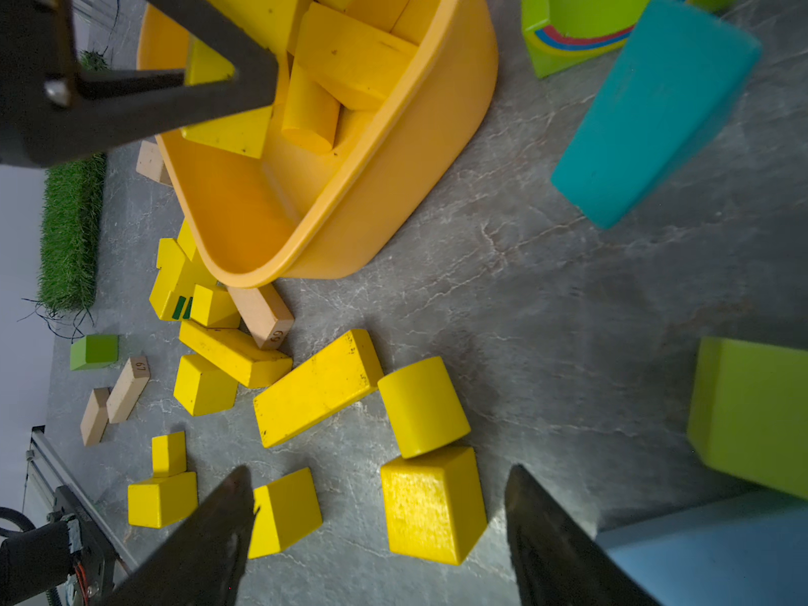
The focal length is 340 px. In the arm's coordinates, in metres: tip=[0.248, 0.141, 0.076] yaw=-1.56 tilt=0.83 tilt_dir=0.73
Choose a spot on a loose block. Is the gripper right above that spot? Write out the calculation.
Loose block: at (434, 503)
Going straight down, the gripper lands at: (438, 452)
Error right in the picture ≈ -0.001 m
Error up in the picture ≈ -0.016 m
Picture right, in the arm's axes = (cos(yaw), sin(yaw)) = (cos(-1.56), sin(-1.56)) = (0.011, -1.000)
Picture up, in the arm's axes = (-sin(yaw), cos(yaw)) = (1.000, 0.011)
Move = error right × picture right + error up × picture up = -0.001 × (0.011, -1.000) + (-0.016) × (1.000, 0.011) = (-0.016, 0.001) m
Target = tip + move = (0.248, 0.141) + (-0.016, 0.001) = (0.232, 0.142) m
Length of the move = √((-0.016)² + 0.001²) = 0.016 m
Lined up (within 0.02 m)? 0.016 < 0.02, so yes
